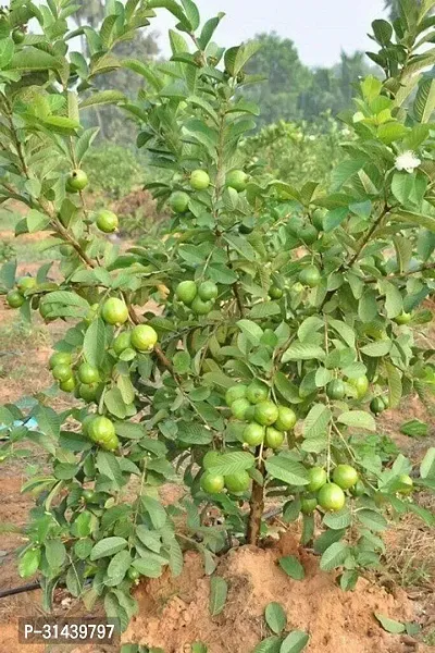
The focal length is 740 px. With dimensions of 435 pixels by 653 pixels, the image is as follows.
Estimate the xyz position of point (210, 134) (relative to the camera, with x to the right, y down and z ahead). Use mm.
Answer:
(-13, -353, 1366)

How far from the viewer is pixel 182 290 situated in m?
1.33

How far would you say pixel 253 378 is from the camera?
1374 mm

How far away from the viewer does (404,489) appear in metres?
1.37

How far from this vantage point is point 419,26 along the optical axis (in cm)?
137

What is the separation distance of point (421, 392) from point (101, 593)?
78 centimetres

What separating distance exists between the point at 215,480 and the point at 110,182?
11.9 meters

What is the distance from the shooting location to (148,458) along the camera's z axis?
1493mm

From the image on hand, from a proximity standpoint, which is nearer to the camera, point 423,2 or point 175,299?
point 423,2

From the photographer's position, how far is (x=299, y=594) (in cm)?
157

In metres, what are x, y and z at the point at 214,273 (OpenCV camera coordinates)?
(-0.01, -0.10, 1.38)

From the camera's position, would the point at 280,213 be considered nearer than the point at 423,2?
No

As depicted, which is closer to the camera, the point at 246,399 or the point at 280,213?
the point at 246,399

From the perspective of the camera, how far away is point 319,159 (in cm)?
815

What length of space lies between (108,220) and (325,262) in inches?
16.2

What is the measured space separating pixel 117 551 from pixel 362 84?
3.13 feet

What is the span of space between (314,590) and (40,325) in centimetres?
354

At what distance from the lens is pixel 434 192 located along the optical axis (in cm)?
121

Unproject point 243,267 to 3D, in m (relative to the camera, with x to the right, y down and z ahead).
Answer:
(0.05, -0.11, 1.43)

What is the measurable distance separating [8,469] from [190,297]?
1877mm

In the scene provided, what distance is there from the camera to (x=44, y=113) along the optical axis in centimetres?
116
